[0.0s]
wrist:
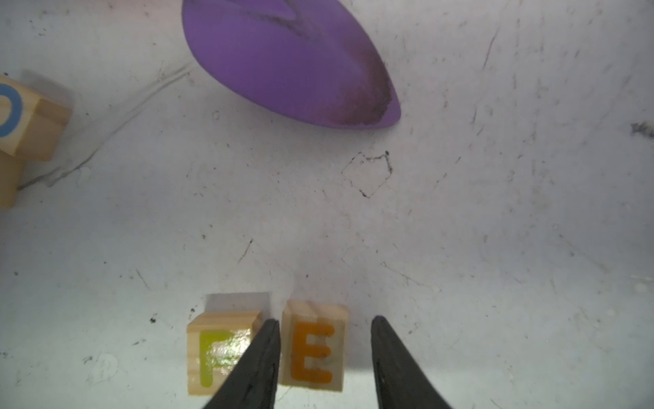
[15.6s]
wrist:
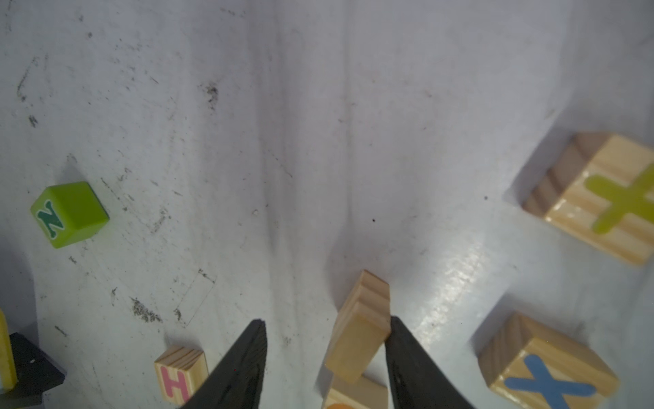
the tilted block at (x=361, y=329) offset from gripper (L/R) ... right: 0.014 m
